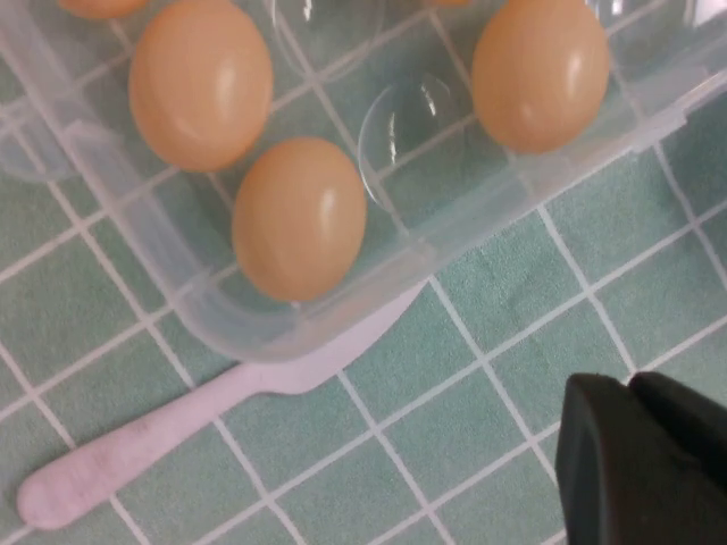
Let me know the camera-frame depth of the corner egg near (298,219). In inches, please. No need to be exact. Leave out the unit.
8
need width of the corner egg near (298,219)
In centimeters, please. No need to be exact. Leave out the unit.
4
